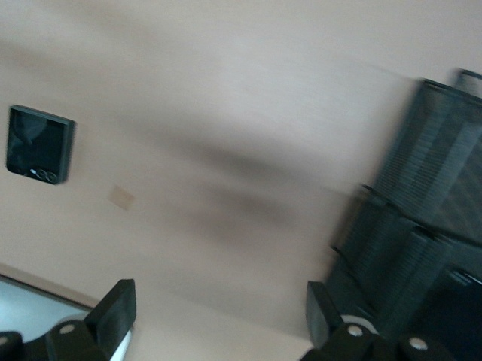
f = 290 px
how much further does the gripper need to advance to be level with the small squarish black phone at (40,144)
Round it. Around 21 centimetres to go.
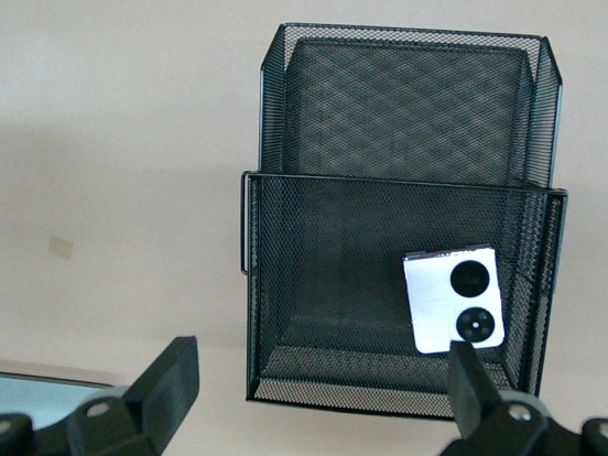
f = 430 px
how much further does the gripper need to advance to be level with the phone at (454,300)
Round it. Around 18 centimetres to go.
